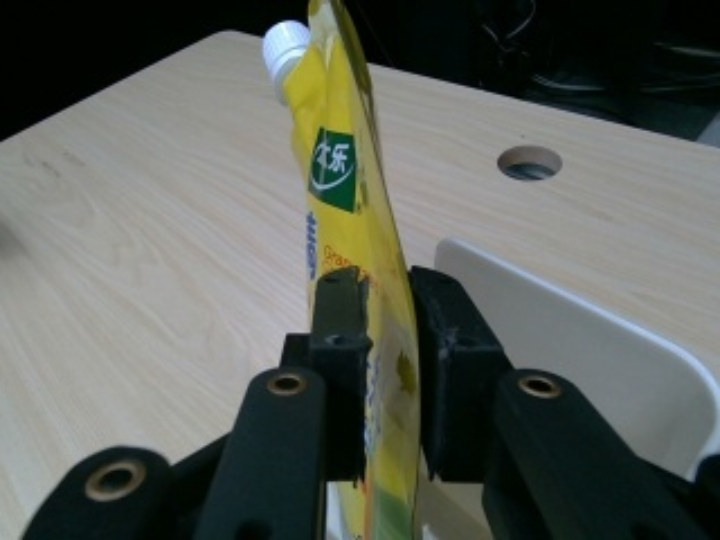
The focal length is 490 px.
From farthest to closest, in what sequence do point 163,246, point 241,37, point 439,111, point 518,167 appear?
point 241,37
point 439,111
point 518,167
point 163,246

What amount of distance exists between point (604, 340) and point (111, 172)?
1.572ft

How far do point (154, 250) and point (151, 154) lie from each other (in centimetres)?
16.0

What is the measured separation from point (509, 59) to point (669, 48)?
58.6 cm

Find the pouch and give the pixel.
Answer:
(347,169)

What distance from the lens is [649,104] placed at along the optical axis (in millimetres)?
1591

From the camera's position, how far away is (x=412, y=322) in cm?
8.5

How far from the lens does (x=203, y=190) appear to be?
17.42 inches

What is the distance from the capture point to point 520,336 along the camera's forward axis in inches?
8.70

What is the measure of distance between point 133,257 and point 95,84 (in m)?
0.494

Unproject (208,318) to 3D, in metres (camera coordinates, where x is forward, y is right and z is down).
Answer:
(0.334, -0.105, 0.034)

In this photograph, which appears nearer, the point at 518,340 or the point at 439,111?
the point at 518,340

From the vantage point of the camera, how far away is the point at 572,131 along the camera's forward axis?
1.392ft

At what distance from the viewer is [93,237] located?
1.372 feet

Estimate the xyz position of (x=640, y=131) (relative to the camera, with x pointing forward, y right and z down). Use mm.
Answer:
(411, 229, -114)

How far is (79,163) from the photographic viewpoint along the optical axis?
0.515m

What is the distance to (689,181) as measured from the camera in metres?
0.363

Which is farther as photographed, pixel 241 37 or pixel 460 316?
pixel 241 37
